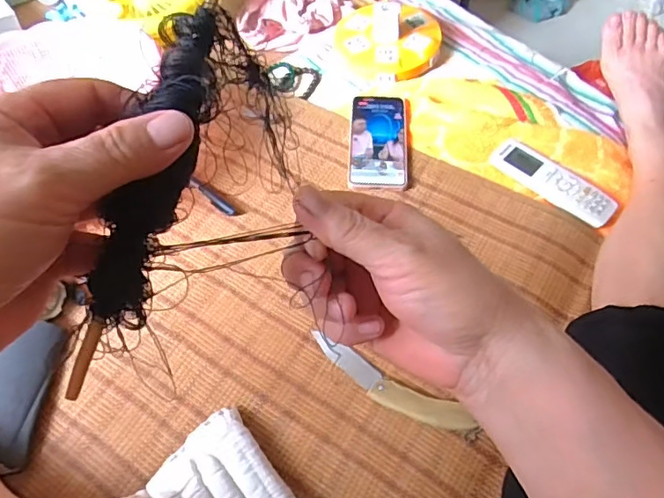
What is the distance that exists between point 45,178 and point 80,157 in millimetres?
14

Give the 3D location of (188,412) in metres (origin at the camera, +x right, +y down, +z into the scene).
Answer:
(-0.148, 0.168, 0.542)

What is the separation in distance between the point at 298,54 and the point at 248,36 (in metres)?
0.133

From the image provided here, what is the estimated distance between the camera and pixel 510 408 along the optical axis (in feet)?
0.799

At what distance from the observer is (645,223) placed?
57.9 centimetres

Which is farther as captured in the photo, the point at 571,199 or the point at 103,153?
the point at 571,199

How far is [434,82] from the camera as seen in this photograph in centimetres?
76.3

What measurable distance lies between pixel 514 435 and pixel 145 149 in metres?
0.205

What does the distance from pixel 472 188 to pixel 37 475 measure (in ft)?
1.901

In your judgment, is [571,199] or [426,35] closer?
[571,199]

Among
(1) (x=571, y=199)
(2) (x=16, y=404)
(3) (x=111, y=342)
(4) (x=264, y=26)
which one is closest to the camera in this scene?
(2) (x=16, y=404)

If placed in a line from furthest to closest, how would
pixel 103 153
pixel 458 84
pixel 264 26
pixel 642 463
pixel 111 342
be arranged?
pixel 264 26 → pixel 458 84 → pixel 111 342 → pixel 642 463 → pixel 103 153

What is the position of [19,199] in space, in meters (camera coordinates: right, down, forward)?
(-0.095, -0.015, 0.161)

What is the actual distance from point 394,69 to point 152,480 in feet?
2.018

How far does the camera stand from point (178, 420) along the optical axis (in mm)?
538

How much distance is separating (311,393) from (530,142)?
1.484 ft

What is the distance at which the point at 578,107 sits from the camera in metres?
0.786

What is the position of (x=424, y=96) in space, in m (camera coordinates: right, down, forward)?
(0.131, -0.218, 0.753)

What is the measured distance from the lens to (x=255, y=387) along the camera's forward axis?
1.813ft

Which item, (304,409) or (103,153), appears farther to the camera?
(304,409)

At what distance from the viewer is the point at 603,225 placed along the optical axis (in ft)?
2.117

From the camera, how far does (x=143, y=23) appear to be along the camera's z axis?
88.5cm

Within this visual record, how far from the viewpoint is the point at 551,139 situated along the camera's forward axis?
2.353 feet
